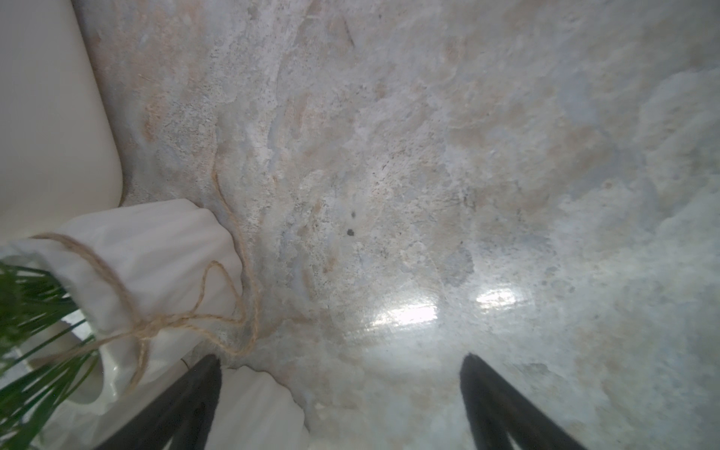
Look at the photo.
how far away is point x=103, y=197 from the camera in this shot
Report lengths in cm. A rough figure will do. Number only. 18
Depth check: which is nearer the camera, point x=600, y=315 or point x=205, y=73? point x=600, y=315
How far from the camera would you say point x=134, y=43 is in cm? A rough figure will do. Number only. 17
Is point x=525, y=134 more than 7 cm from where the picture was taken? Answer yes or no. Yes
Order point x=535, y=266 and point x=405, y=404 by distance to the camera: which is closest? point x=535, y=266
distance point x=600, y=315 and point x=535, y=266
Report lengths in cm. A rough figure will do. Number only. 4
